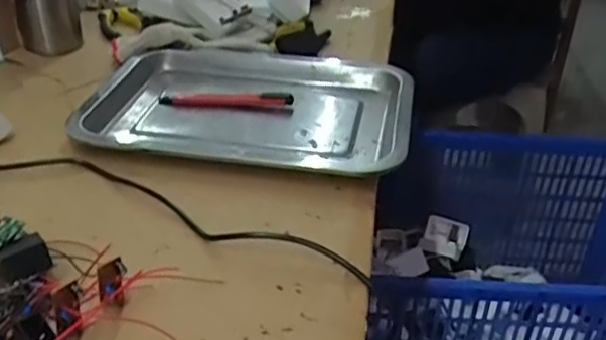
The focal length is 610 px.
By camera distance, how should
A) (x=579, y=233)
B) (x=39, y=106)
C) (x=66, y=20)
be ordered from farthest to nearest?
(x=579, y=233), (x=66, y=20), (x=39, y=106)

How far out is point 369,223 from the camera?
1.617ft

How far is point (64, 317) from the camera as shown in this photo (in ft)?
1.187

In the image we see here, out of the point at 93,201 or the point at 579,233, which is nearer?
the point at 93,201

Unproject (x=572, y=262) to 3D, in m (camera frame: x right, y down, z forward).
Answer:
(0.694, 0.238, 1.565)

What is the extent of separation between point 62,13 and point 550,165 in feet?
3.830

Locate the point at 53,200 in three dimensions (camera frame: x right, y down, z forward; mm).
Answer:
(-199, 25, 485)

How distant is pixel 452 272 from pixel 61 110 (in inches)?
37.10

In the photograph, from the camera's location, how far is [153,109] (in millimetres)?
623

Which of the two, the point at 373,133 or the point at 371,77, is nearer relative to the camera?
the point at 373,133

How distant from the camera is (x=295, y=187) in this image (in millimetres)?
497

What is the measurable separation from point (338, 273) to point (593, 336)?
80.6 centimetres

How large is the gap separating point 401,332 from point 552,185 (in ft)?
2.279

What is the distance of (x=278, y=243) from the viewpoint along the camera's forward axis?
0.436m

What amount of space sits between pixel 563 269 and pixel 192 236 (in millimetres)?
1371

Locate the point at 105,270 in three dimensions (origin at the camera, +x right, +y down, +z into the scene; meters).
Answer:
(-0.122, 0.062, 0.373)

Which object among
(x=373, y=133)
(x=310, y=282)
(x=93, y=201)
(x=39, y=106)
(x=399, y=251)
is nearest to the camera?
(x=310, y=282)

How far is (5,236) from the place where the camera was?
0.413 metres

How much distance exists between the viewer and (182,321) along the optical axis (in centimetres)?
38.0

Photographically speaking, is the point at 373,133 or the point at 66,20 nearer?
the point at 373,133

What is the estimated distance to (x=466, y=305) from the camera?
1008 mm

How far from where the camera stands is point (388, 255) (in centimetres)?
134.3

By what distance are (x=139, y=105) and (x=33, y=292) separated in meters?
0.286
